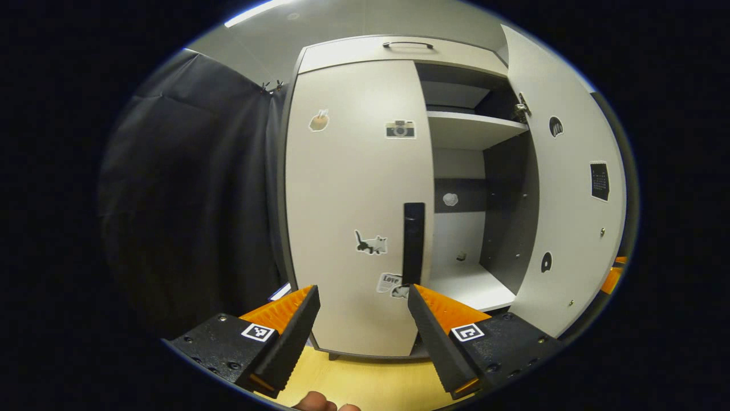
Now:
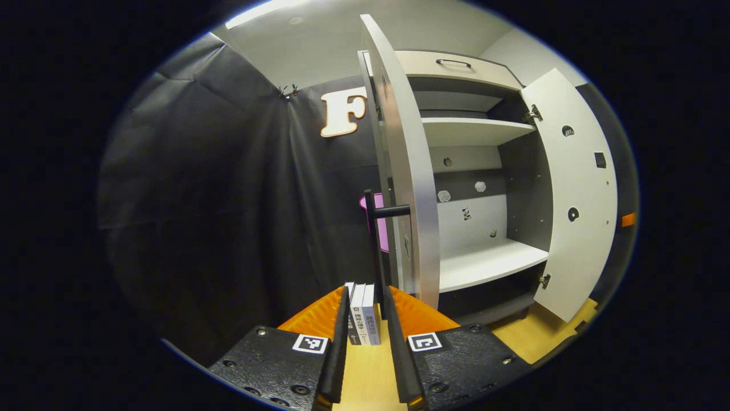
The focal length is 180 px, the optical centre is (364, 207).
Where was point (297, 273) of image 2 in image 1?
[256, 265]
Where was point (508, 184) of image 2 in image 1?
[489, 200]
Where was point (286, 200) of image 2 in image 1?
[252, 195]
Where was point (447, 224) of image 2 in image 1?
hidden
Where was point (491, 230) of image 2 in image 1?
[459, 253]
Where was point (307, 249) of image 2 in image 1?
[271, 244]
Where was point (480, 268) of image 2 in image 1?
hidden
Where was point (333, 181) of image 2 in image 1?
hidden
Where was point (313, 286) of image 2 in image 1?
[274, 280]
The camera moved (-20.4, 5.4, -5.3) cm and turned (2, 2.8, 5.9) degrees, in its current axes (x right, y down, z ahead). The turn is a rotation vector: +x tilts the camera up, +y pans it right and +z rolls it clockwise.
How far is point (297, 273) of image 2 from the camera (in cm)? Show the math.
Same point in image 1: (256, 265)
Lens distortion: too large to triangulate
Depth by eye ≈ 71.2 cm
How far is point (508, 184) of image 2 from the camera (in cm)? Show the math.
Same point in image 1: (489, 200)
Lens distortion: too large to triangulate
Depth by eye ≈ 55.4 cm
